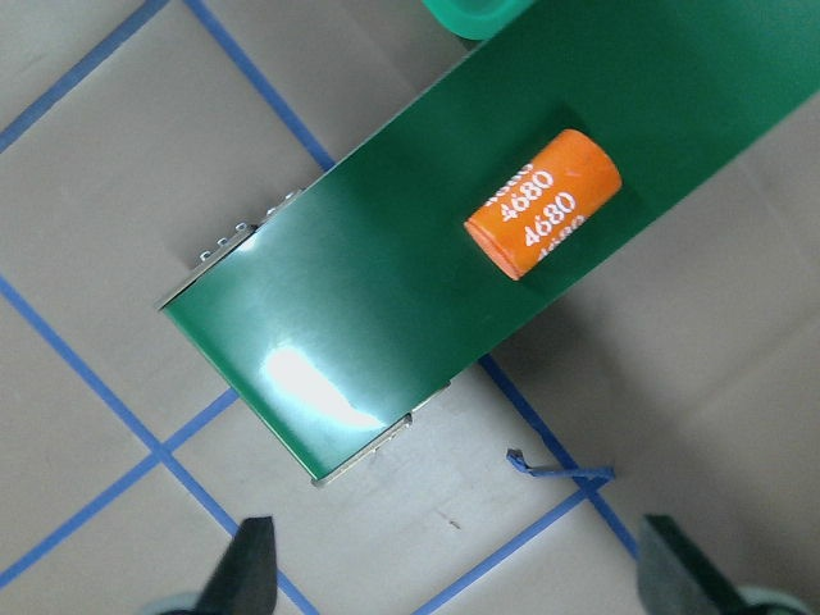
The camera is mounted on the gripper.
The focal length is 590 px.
claw tip to the orange cylinder at column 565, row 185 distance: 23 cm.
